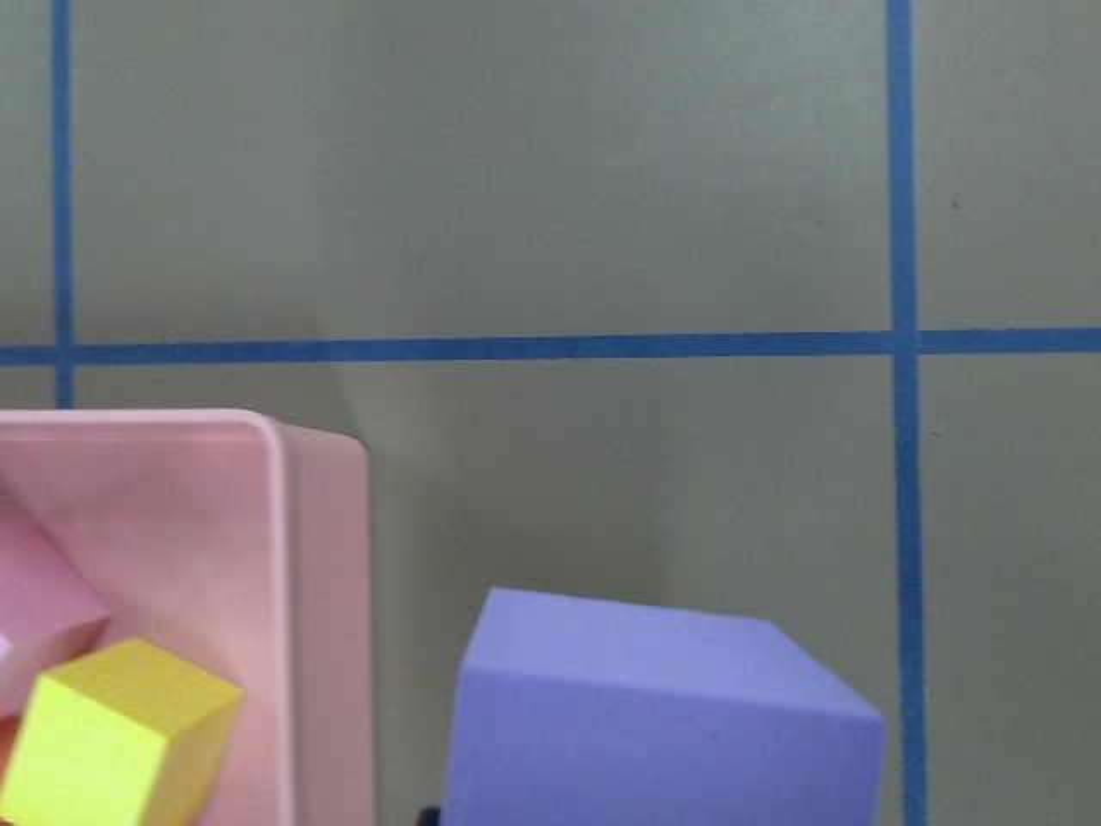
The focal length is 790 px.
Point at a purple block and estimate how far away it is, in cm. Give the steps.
Pixel: (606, 713)
Edges: (456, 705), (882, 752)
Size in the image = sqrt((882 - 456)^2 + (752 - 705)^2) = 429 px
True size ≈ 7.0 cm
Depth = focal length * true size / size in the image = 790 * 7.0 / 429 = 12.9 cm
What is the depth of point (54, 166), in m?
0.42
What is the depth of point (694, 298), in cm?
36.9
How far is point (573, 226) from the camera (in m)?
0.38
